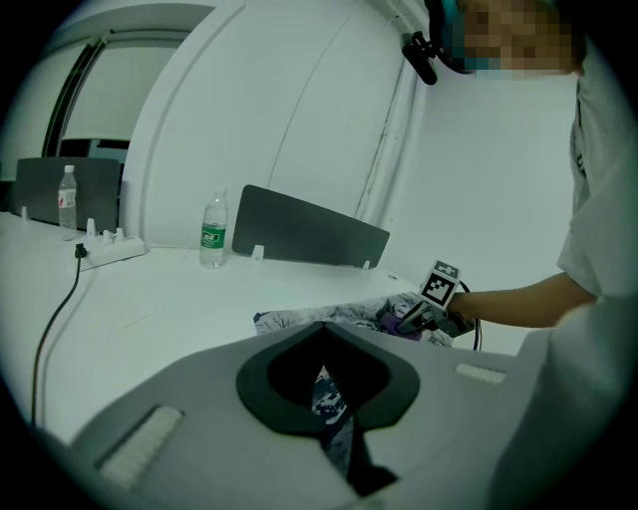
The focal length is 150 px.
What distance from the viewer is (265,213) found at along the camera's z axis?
0.48m

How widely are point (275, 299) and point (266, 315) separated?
66 millimetres

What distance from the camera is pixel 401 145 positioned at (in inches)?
32.56

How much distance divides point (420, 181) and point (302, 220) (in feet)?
2.99

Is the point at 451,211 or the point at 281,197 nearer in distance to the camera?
the point at 281,197

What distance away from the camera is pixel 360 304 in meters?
0.47

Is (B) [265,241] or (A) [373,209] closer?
(B) [265,241]

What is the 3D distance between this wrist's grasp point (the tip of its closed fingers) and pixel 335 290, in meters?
0.41

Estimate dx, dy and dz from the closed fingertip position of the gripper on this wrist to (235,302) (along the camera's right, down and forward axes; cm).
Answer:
(-19.9, 6.1, 18.3)

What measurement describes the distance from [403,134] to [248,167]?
1.00m

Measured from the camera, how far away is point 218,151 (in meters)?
0.42

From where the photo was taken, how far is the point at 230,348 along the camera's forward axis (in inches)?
2.42

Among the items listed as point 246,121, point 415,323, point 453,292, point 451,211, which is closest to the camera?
point 453,292

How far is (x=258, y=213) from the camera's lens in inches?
18.62

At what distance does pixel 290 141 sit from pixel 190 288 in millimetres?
619

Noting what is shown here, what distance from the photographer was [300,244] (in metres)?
0.60

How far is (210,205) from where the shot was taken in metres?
0.33

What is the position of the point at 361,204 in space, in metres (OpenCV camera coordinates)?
(0.220, -0.263, 0.823)

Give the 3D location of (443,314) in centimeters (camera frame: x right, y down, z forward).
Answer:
(24.0, 12.8, 23.9)

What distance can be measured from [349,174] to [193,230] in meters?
0.76

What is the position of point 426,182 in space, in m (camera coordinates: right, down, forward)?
(0.711, -0.467, 0.862)

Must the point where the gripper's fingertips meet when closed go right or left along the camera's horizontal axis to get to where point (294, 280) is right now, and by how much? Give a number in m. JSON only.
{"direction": "left", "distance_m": 0.101}

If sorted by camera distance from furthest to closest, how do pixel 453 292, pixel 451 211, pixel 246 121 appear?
pixel 451 211, pixel 246 121, pixel 453 292

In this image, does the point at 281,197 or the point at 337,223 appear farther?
the point at 337,223

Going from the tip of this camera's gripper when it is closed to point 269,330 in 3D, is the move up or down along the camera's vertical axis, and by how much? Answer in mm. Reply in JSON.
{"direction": "down", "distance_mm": 100}

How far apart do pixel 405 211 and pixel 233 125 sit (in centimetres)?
109.2

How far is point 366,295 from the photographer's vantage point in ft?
1.78
